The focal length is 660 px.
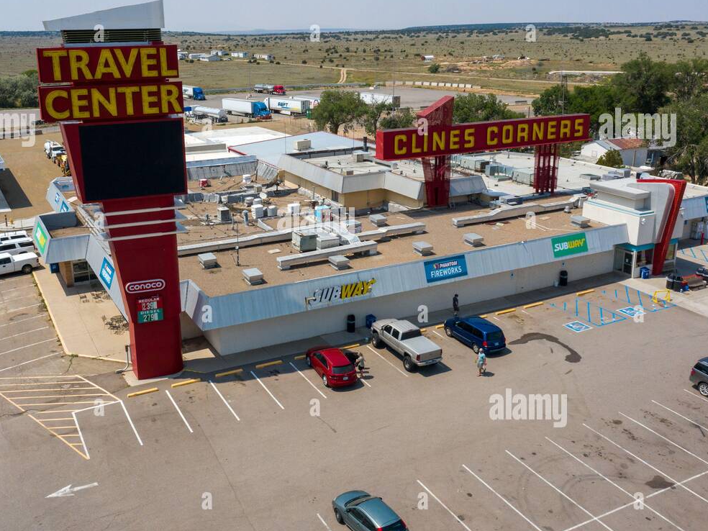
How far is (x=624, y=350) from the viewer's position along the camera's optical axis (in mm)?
32950

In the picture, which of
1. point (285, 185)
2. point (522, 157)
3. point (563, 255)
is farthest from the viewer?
point (522, 157)

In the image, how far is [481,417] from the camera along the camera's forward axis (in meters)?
27.0

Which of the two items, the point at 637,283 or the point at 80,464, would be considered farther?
the point at 637,283

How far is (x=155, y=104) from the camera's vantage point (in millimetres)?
26652

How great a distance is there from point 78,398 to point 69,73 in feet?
43.9

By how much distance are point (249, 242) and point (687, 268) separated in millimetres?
28863

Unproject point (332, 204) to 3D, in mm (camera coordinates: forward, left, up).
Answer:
(45959, 1494, 4242)

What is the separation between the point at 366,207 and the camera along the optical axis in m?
47.7

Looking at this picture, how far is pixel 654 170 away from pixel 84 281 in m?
51.0

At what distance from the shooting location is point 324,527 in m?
20.4

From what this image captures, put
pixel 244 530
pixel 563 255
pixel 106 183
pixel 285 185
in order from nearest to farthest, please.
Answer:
pixel 244 530 < pixel 106 183 < pixel 563 255 < pixel 285 185

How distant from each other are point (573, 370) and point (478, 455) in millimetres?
8696

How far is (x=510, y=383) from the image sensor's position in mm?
29616

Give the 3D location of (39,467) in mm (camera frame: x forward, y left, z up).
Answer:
(22889, 11111, -7145)

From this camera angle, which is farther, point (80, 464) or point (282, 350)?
point (282, 350)

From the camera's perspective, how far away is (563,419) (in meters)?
27.1

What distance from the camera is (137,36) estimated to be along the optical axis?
26.4 meters

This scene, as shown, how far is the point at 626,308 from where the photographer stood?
3799 centimetres

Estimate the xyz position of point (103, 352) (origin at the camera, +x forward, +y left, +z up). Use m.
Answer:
(31.70, 12.22, -4.27)

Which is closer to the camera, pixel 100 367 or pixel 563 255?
pixel 100 367

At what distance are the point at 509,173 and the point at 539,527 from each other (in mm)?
38738

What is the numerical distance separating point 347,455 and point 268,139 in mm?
47924
